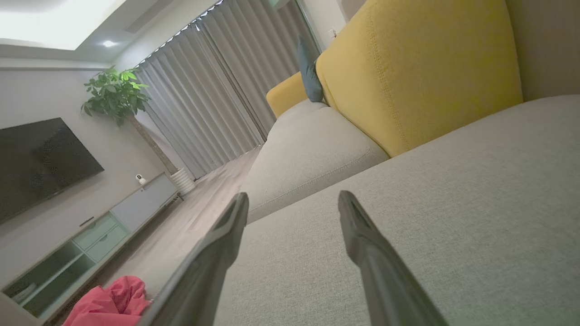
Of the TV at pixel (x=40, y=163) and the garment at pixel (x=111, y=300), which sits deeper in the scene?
the TV
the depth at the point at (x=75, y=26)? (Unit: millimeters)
2475mm
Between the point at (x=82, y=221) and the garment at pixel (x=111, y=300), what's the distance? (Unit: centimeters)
260.2cm
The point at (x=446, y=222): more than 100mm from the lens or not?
yes
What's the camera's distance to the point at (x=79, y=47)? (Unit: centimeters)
278.8cm
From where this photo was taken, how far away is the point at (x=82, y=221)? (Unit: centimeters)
222.8cm
